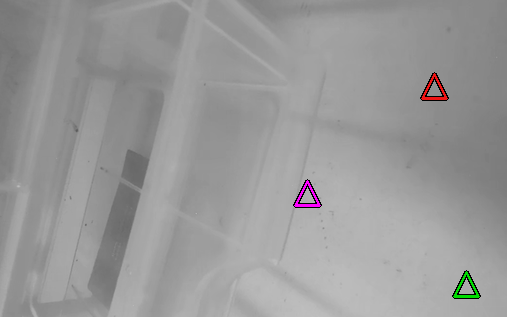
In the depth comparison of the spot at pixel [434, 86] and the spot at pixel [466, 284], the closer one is the spot at pixel [466, 284].
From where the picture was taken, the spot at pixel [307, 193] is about 8.0 inches away.
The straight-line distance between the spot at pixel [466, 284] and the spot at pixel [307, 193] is 3.4 inches.
